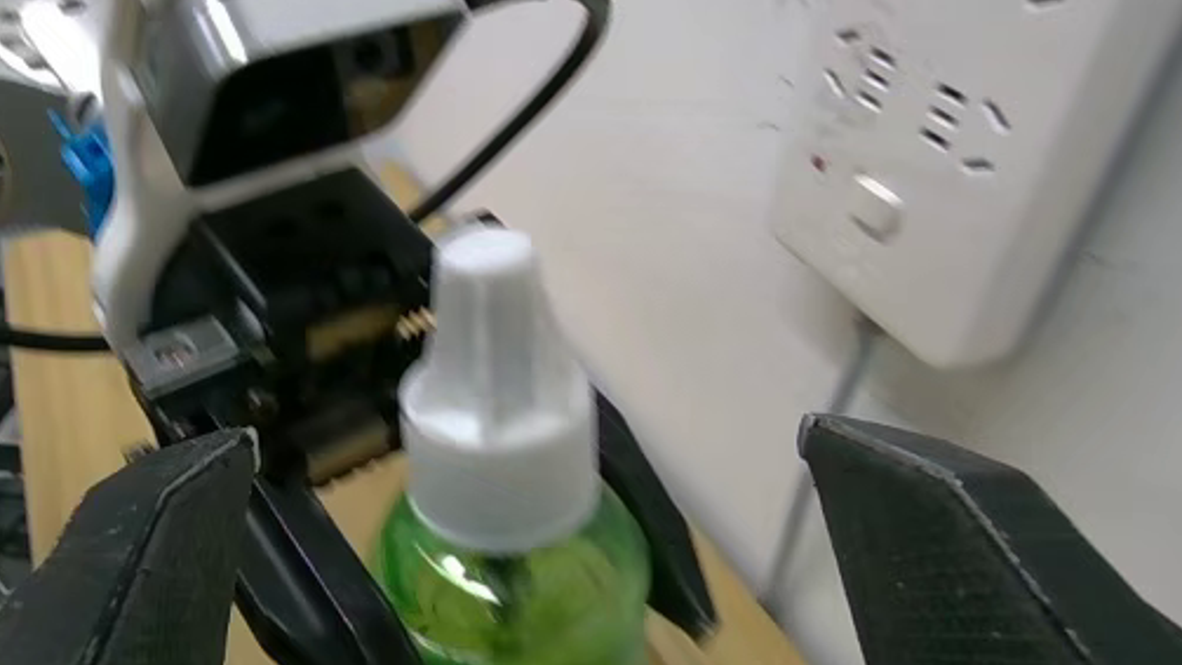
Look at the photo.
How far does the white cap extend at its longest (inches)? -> around 2 inches
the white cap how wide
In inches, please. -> around 1 inch
